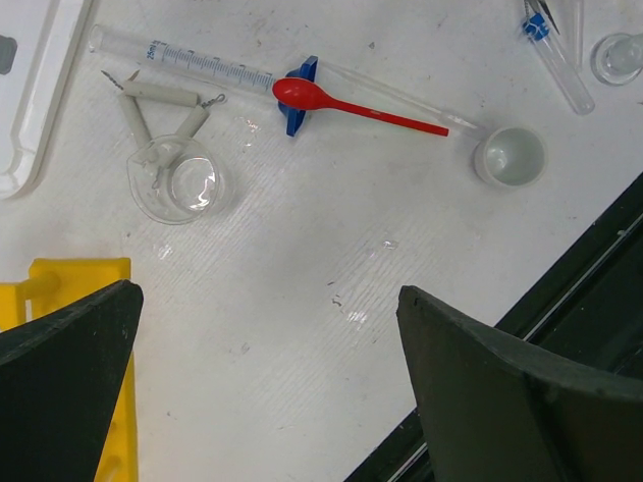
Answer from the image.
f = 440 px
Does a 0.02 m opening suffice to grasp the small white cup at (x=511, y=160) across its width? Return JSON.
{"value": false}
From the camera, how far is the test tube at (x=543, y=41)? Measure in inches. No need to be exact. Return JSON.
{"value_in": 13}
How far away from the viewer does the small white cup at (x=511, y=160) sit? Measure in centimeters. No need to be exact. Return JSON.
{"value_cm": 34}
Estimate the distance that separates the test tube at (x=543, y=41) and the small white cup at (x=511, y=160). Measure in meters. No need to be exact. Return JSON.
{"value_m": 0.09}
